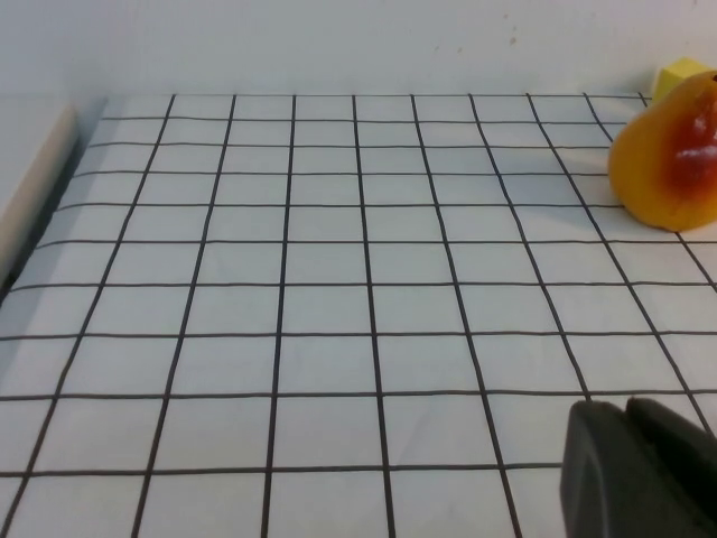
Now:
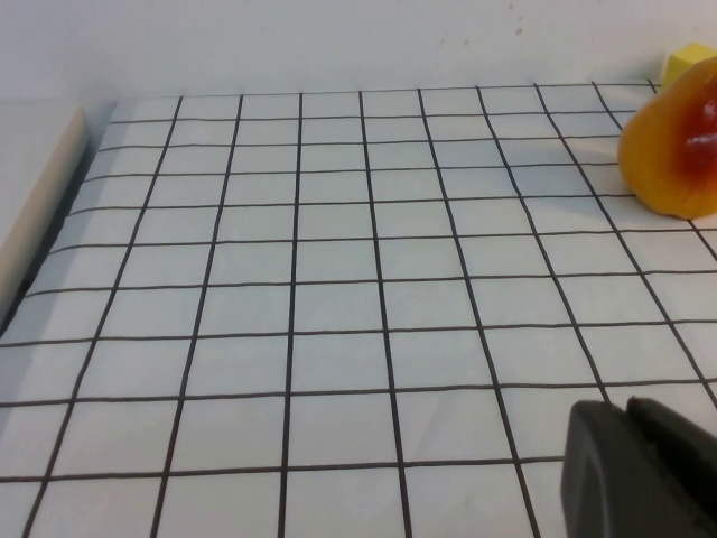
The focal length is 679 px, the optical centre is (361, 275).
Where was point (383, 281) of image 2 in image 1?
[373, 285]
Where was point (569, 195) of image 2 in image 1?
[559, 204]
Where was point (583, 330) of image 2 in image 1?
[570, 338]
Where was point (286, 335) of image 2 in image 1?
[274, 336]
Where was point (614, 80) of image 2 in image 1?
[605, 92]
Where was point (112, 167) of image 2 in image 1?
[102, 163]
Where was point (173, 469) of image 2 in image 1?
[156, 467]
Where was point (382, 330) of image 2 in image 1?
[370, 333]
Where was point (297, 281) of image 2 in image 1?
[286, 283]
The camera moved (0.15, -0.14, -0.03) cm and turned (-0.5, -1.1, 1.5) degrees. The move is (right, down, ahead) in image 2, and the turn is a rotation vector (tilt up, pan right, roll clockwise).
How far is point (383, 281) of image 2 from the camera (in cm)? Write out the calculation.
Same point in image 1: (373, 285)
Lens distortion: small
With the camera's turn undone = (373, 285) rotated by (0.5, 1.1, -1.5) degrees = (386, 279)
Disparity in x = 386 - 383 = 3 px, too small to triangulate
Depth ~ 39.0 cm
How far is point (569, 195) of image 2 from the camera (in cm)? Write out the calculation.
Same point in image 1: (559, 204)
Lens distortion: small
With the camera's turn undone = (559, 204) rotated by (0.5, 1.1, -1.5) degrees = (571, 192)
Disparity in y = 192 - 195 = -3 px, too small to triangulate
Depth ~ 46.1 cm
